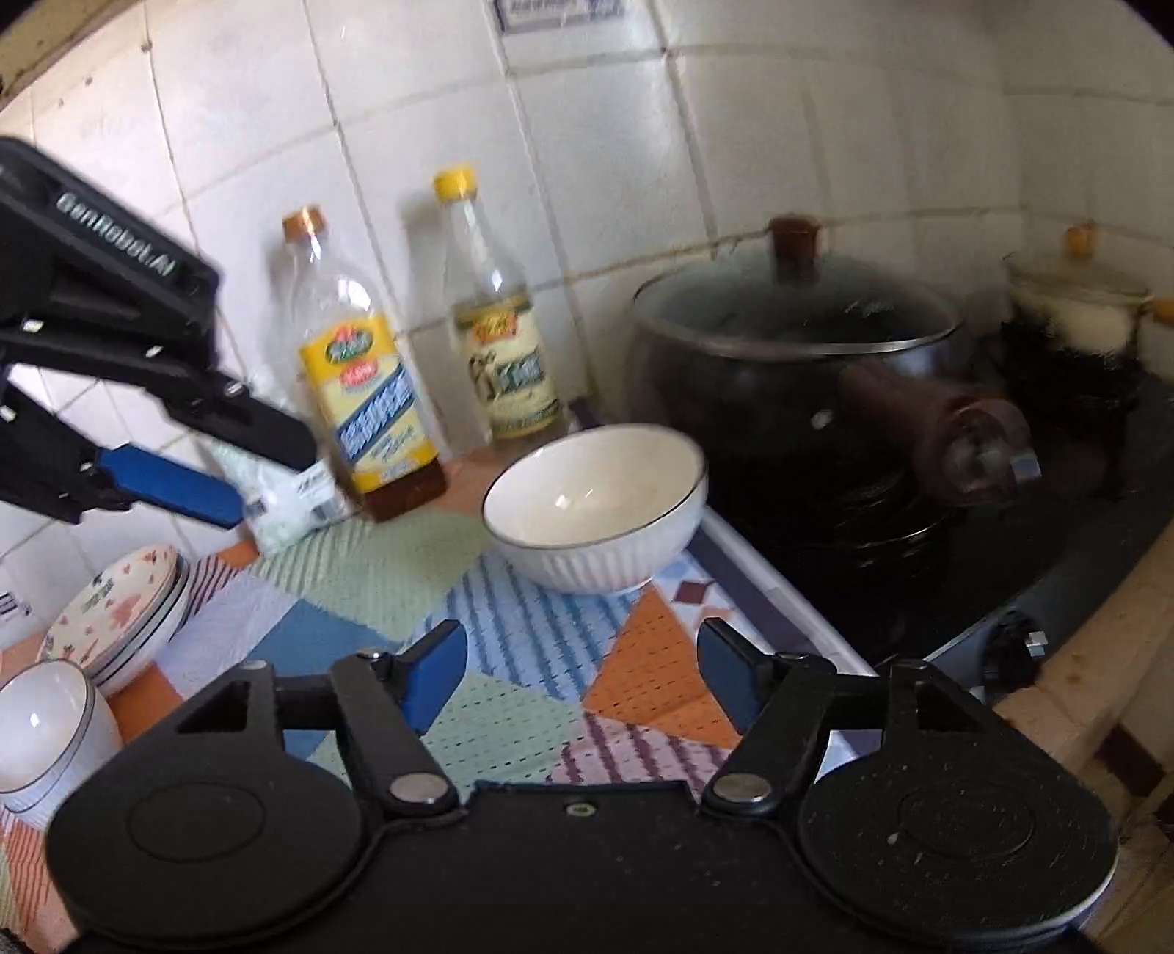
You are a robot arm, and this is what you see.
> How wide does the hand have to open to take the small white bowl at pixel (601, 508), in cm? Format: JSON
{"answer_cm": 11.7}
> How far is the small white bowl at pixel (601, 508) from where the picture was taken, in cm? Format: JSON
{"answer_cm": 32.6}
